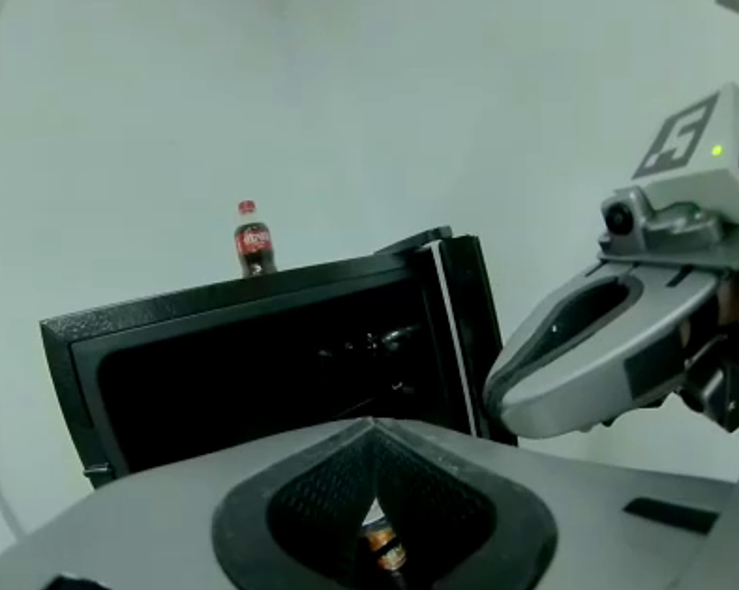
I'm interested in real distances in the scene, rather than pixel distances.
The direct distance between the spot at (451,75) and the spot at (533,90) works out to 208 millimeters.
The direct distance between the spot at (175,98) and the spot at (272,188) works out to 334 millimeters.
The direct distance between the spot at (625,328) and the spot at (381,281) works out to 220 millimeters.
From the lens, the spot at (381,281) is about 287 millimeters away.
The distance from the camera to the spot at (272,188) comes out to 697 millimeters.
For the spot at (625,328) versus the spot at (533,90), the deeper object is the spot at (533,90).
